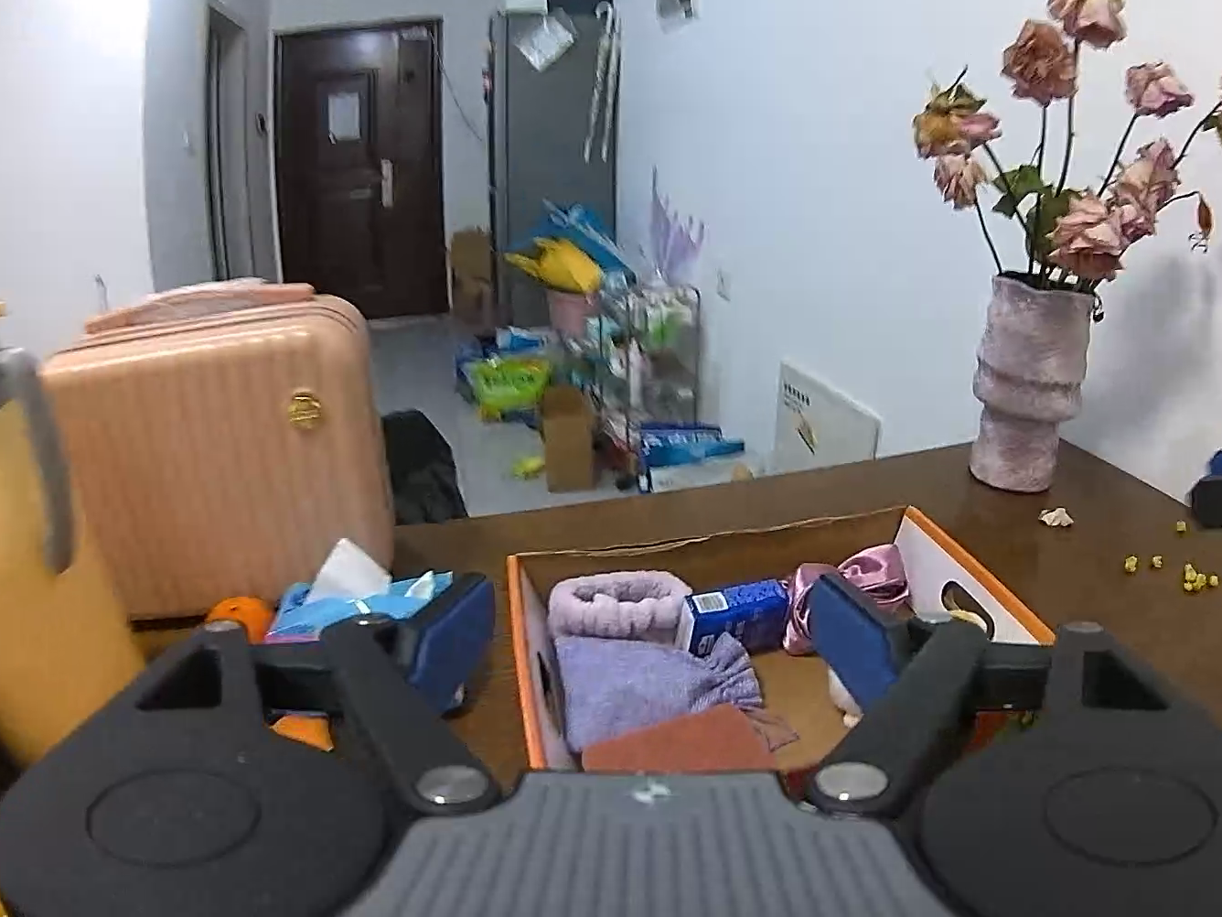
Operator: distance from camera to the blue tissue pack at [735, 613] in centimeters? Return JSON.
Robot: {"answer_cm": 44.6}
Operator: What would the lilac fluffy headband at [616, 599] measure tip to tip in centimeters? Return JSON.
Robot: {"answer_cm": 9.3}
Operator: Tell me the distance between the camera and the purple cloth pouch at [648, 680]. (Unit: centimeters) Return JSON.
Robot: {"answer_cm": 40.1}
